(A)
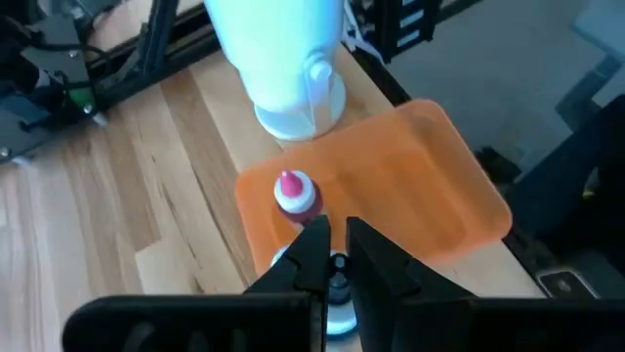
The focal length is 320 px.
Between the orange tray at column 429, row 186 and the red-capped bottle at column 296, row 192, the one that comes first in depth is the red-capped bottle.
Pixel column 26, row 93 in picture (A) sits 34.3 centimetres from the camera.
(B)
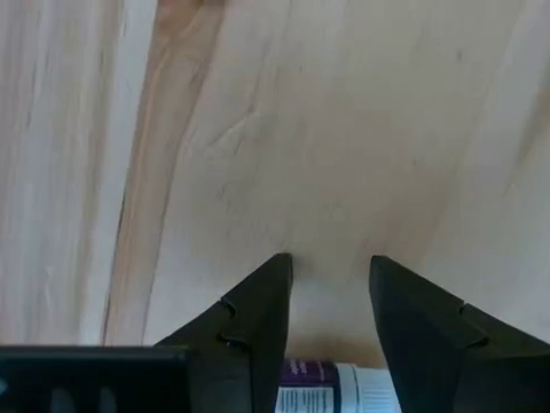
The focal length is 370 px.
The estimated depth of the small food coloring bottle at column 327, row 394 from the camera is 10.1 centimetres.
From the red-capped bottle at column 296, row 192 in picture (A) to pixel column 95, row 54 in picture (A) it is 38.0 centimetres.
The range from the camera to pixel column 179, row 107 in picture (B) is 9.4 centimetres.
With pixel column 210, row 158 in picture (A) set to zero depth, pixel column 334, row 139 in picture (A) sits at -7.2 centimetres.
